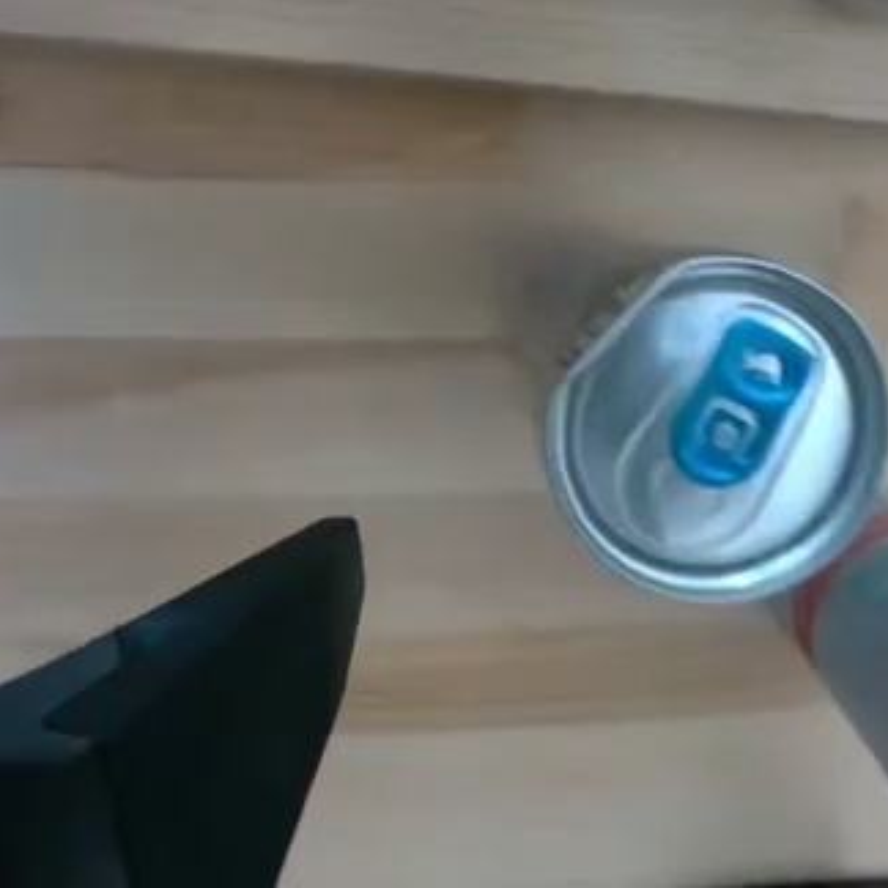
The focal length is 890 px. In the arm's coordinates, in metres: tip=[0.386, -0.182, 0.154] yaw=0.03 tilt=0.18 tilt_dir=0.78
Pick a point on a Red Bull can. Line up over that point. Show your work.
Red Bull can: pixel (719, 423)
Where the gripper would land: (624, 498)
Error right in the image ≈ 0.013 m
Error up in the image ≈ 0.011 m
Image right, in the arm's axes = (cos(yaw), sin(yaw)) = (cos(0.03), sin(0.03)) = (1.000, 0.030)
Image up, in the arm's axes = (-sin(yaw), cos(yaw)) = (-0.030, 1.000)
Move = error right × image right + error up × image up = 0.013 × (1.000, 0.030) + 0.011 × (-0.030, 1.000) = (0.013, 0.011) m
Target = tip + move = (0.386, -0.182) + (0.013, 0.011) = (0.399, -0.171) m
Length of the move = √(0.013² + 0.011²) = 0.017 m
Lined up to begin with (within 0.02 m)? 0.017 < 0.02, so yes
